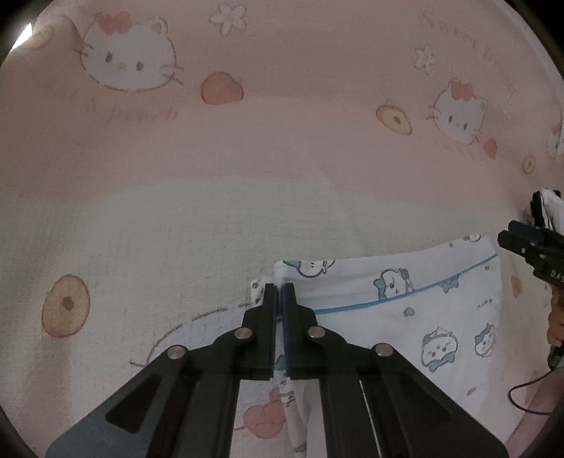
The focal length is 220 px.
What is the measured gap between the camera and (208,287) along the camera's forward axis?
0.521 feet

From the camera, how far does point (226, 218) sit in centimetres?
18.6

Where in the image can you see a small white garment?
(405, 317)

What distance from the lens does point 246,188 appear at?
0.660ft

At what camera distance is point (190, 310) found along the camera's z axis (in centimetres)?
14.9

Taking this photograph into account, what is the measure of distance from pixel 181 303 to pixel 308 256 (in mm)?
109

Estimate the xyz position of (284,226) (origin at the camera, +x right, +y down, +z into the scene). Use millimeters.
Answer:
(3, -8, 187)

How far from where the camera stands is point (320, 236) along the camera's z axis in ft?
0.611

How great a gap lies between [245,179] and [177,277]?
0.111 meters

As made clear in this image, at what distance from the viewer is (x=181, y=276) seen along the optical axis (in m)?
0.160

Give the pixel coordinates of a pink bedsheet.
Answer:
(282, 140)

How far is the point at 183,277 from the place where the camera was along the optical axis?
0.527 ft

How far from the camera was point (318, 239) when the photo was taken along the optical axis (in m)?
0.185

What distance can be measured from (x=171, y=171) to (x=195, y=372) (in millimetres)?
206

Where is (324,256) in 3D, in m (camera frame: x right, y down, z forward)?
(0.037, 0.017, 0.179)
